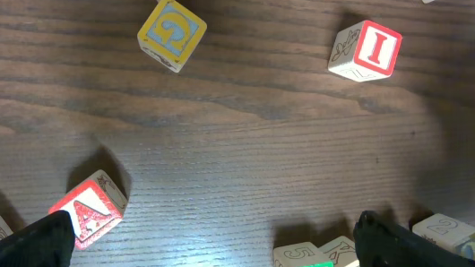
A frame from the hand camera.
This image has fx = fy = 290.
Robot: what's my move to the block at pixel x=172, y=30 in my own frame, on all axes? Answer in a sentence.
The gripper-frame move from the fingertips to the block at pixel x=172, y=30 is 2.2 cm to the left, 4.7 cm up and 10.2 cm forward.
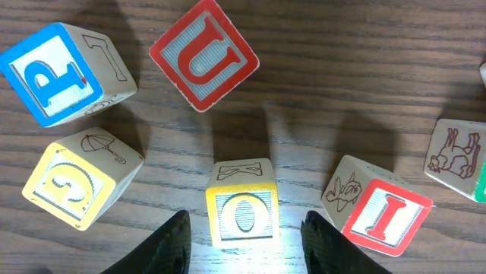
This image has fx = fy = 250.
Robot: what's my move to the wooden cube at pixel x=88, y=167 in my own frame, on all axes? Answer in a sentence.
The gripper-frame move from the fingertips to the wooden cube at pixel x=88, y=167 is 6.2 cm to the left, 1.8 cm up and 1.2 cm forward.
